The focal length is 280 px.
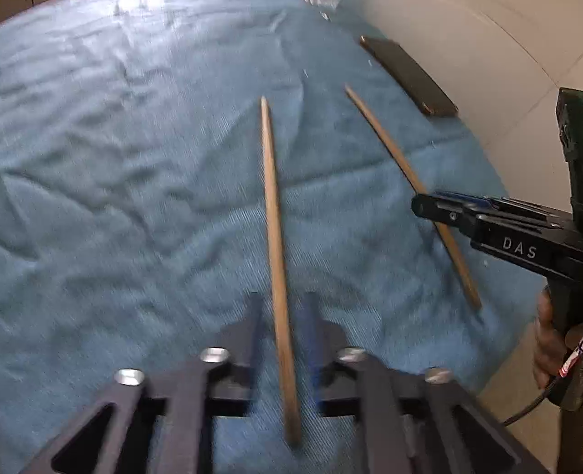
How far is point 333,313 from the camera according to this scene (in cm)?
15.9

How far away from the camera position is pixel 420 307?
0.586 ft

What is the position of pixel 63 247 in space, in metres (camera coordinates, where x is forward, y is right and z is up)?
(0.125, -0.135, -0.007)

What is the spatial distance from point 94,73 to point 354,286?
0.942ft

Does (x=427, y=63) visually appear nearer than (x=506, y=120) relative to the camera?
No

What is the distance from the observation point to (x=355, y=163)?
0.215 m

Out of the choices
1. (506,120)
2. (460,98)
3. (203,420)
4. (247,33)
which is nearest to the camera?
(203,420)

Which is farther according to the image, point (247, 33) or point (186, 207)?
point (247, 33)

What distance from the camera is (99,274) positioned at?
0.128 metres

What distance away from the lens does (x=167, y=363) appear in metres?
0.122

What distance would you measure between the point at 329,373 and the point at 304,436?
0.271 ft

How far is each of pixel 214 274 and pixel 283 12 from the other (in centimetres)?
38.4

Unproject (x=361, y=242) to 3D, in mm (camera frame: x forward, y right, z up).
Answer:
(185, 47, -4)

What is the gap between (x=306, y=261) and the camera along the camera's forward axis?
16.8 centimetres

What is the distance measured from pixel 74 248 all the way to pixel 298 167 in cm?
15.9

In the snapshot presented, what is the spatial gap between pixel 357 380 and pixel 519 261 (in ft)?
0.372

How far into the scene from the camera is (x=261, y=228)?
0.169 m

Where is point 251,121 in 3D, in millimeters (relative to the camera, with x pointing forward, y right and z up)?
(202, -31, 88)

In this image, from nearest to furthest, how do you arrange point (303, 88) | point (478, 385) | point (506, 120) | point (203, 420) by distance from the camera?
point (203, 420) < point (478, 385) < point (303, 88) < point (506, 120)

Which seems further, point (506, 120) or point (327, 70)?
point (506, 120)

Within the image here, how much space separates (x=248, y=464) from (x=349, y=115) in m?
0.277

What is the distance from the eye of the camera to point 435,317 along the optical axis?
0.179 meters

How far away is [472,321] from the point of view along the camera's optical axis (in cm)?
18.8
